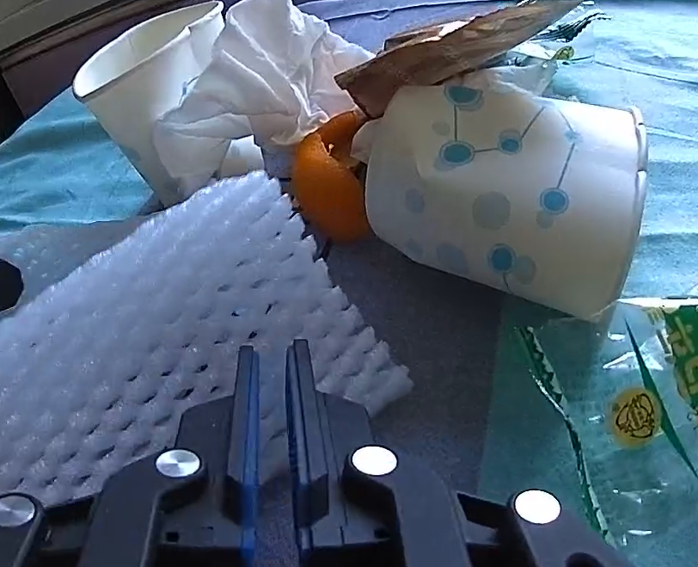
I want to know how far point [200, 245] is from the camera. Tell me briefly.
Estimated at 14.0 centimetres.

I want to know how far point [314, 448] is from the camera. Tell me briefly.
Estimated at 8.4 centimetres.

I want to know how far point [665, 544] is from the camera. Tell me briefly.
Estimated at 9.5 centimetres.

I want to know how far point [111, 85] is from the camera. Tell me briefly.
Estimated at 16.6 centimetres.

I want to know how far point [500, 214] is from the camera. Tell me briefly.
Estimated at 13.2 centimetres.

I want to know how far point [627, 292] is from the camera. Tell me briefly.
Estimated at 14.6 centimetres.

how far is point [314, 448] from point [285, 83] in real life
Tell me briefly.
~16.1 centimetres

